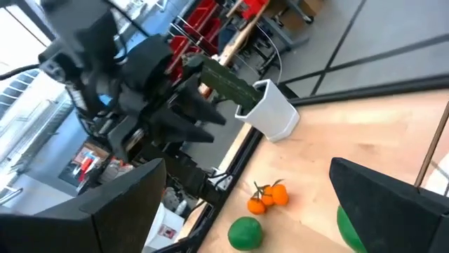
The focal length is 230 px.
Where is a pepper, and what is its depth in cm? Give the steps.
Position in the image: (245, 234)
Edges: (228, 233), (262, 233)
Size in pixels = 262 - 228 = 34 px
True size ≈ 7.6 cm
Depth = focal length * true size / size in pixels = 230 * 7.6 / 34 = 51.4 cm
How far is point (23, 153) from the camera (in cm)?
381.7
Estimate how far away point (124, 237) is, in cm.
7.3
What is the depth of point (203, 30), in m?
4.520
